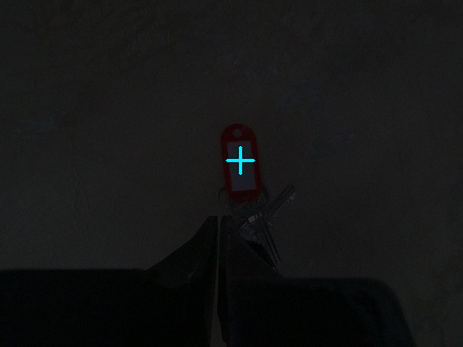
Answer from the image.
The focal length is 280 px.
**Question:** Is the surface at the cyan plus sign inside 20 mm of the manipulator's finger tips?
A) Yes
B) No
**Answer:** B)

